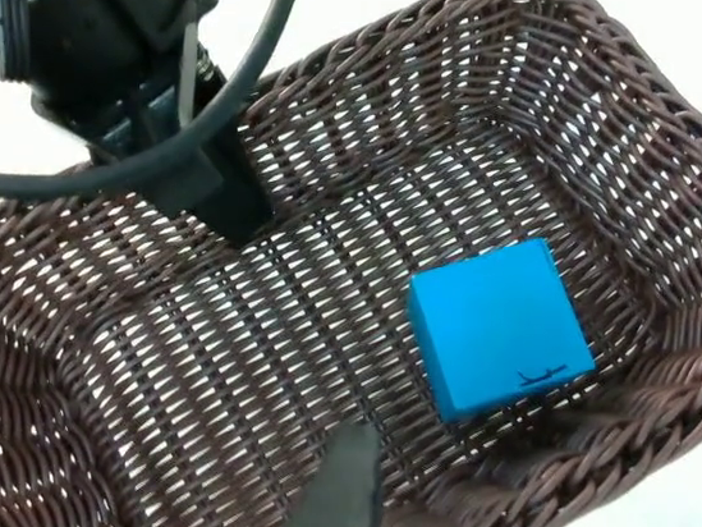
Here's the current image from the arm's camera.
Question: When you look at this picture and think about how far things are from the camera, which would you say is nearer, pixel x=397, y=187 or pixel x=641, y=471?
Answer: pixel x=641, y=471

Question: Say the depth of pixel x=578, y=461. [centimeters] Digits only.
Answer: 25.8

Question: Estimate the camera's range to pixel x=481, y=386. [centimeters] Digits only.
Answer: 35.1

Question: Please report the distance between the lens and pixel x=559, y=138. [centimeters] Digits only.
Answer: 41.7

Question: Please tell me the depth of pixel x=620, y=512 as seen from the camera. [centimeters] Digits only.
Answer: 40.0

